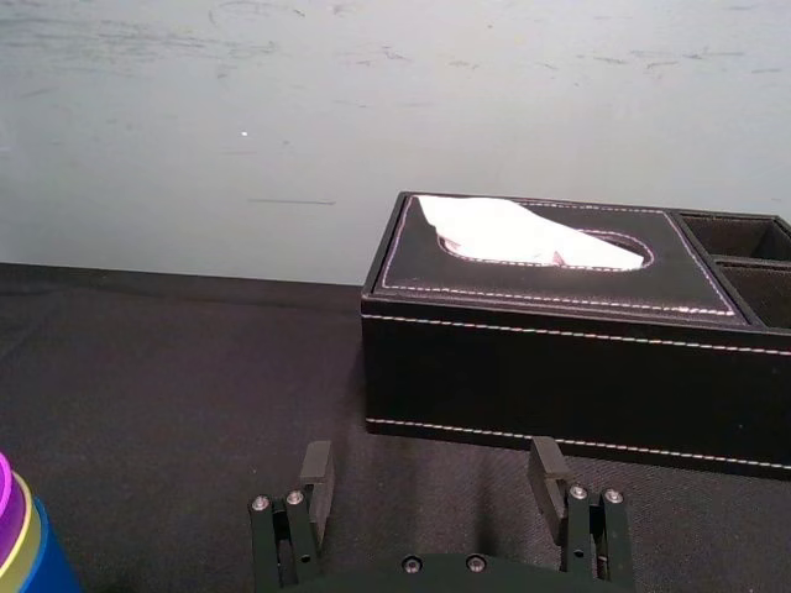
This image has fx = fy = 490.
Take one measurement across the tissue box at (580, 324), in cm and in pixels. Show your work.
Actual size ~ 15.0 cm
Edge pixels: (571, 453), (589, 204)
Size in pixels = sqrt((589 - 571)**2 + (453 - 204)**2) = 250 px
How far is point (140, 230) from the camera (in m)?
0.71
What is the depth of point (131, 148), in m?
0.64
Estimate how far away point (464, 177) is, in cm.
59.5
